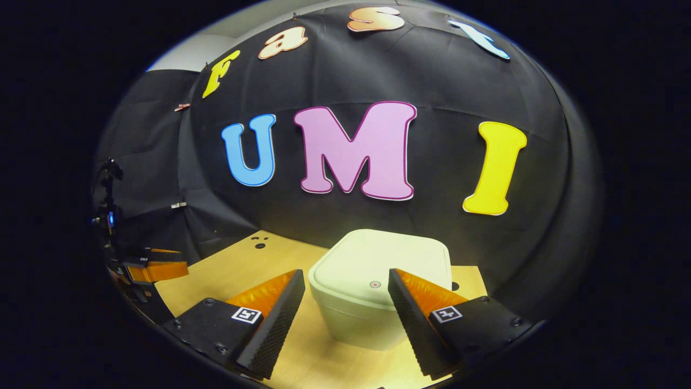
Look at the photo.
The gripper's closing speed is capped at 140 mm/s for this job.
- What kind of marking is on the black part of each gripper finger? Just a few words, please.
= Square black-and-white marker tags
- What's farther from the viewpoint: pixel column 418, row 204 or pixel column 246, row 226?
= pixel column 246, row 226
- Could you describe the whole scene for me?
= A fisheye view shows two gripper fingers with orange and black parts on either side of a pale, rounded container on a light wooden surface. Behind it hangs a dark backdrop decorated with large colorful letters. The edges of the picture fade into black.
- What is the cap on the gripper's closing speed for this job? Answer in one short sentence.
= The closing speed is capped at 140 mm/s.
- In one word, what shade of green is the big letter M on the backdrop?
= Purple
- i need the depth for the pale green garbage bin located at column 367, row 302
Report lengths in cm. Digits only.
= 16.8
